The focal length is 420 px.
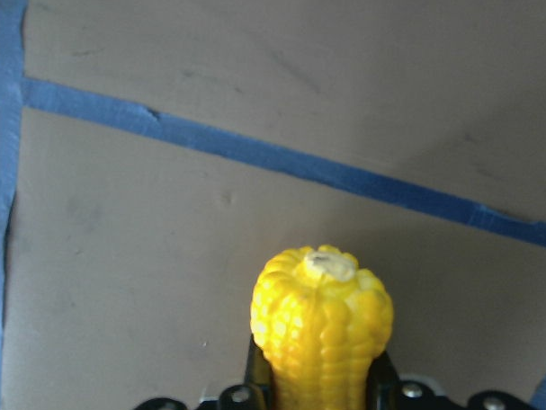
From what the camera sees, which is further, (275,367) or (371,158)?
(371,158)

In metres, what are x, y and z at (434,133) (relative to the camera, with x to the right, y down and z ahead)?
(0.058, -0.026, 0.147)

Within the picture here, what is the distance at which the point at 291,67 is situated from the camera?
0.141m

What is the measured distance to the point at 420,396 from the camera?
10.9 centimetres

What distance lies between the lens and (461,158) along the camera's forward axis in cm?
15.0

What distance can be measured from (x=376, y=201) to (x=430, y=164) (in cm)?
2.3

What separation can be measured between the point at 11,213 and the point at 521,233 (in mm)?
196

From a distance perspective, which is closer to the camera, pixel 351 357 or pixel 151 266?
pixel 351 357

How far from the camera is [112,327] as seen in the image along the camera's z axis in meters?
0.176

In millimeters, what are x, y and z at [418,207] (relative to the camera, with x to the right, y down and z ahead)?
(55, 1, 156)

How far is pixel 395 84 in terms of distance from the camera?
0.142 metres

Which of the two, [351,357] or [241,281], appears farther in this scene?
[241,281]

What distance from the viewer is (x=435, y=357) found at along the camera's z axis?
17.7 cm

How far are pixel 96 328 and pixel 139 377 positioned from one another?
0.030 m

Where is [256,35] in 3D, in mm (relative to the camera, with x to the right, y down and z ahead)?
(-5, -56, 138)

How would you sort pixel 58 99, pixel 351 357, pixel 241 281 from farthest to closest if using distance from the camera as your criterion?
pixel 241 281, pixel 58 99, pixel 351 357

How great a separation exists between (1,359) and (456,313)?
19.6cm

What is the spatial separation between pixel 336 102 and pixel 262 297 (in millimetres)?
71

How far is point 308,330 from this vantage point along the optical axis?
122 millimetres

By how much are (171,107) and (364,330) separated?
98 mm

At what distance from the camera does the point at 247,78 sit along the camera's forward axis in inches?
5.63

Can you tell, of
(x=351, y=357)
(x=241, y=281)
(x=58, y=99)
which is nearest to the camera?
(x=351, y=357)

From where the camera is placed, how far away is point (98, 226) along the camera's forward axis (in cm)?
16.2
